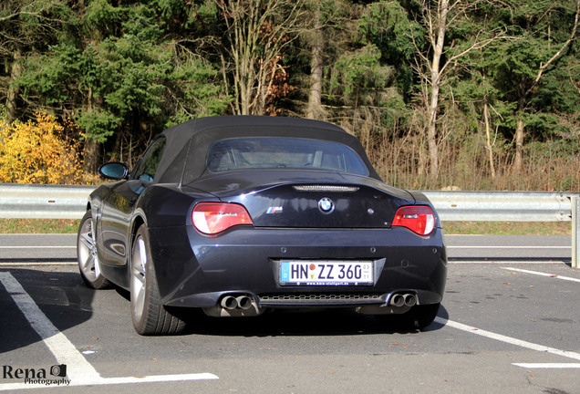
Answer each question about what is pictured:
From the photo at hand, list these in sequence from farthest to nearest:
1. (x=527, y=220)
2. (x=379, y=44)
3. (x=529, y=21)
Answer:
(x=529, y=21) → (x=379, y=44) → (x=527, y=220)

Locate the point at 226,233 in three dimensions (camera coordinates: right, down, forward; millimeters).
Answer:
(-394, 224, 4957)

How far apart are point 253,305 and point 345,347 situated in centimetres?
69

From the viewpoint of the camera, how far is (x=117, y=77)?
25453 millimetres

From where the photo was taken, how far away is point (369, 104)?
1324 inches

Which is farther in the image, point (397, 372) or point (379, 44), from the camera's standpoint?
point (379, 44)

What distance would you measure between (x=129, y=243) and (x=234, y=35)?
2656 cm

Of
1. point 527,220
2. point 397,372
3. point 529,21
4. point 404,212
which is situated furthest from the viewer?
point 529,21

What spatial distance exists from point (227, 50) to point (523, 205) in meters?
23.1

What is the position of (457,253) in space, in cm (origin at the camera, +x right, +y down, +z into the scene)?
(255, 85, 1214)

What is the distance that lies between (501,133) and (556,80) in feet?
12.5

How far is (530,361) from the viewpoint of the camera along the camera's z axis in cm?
483

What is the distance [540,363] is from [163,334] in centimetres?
243

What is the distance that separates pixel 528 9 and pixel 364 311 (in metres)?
36.0

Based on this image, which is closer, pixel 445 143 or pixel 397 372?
pixel 397 372

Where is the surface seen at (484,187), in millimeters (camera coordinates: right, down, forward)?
(4466, -220, 18297)

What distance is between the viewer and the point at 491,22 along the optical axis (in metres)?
40.2

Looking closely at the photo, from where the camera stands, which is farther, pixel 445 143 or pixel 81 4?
pixel 81 4

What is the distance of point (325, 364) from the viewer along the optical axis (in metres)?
4.66

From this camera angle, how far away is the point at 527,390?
13.6ft

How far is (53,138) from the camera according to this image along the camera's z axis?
22219 millimetres

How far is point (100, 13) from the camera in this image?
2728 centimetres

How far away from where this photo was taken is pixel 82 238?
25.7ft
